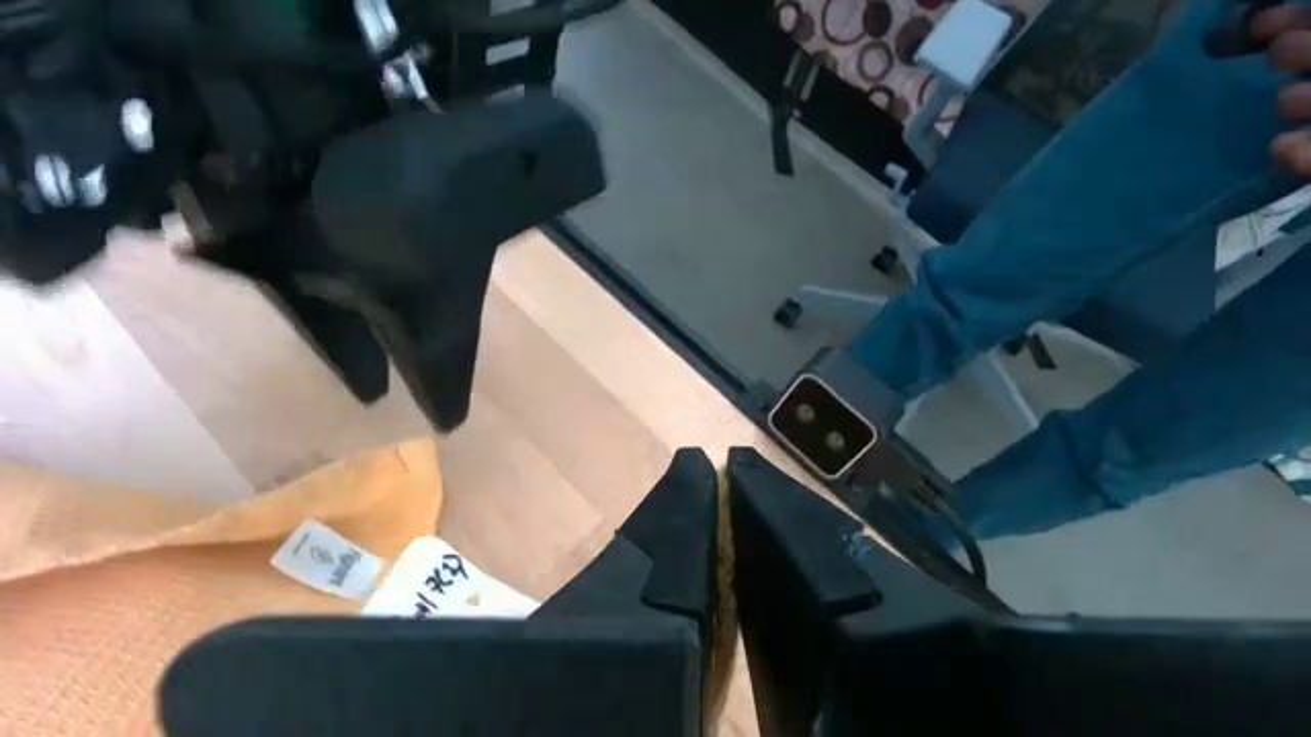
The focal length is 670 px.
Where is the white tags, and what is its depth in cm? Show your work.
Pixel: (328, 557)
Endpoints: (287, 540), (375, 584)
Apparent size = √((375 − 287)² + (584 − 540)²) = 98 px
Physical size ≈ 3.4 cm
Distance from the camera = focal length × physical size / apparent size = 670 × 3.4 / 98 = 23.2 cm
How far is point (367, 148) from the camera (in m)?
0.134
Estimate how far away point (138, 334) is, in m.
0.275
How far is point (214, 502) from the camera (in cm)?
24.5
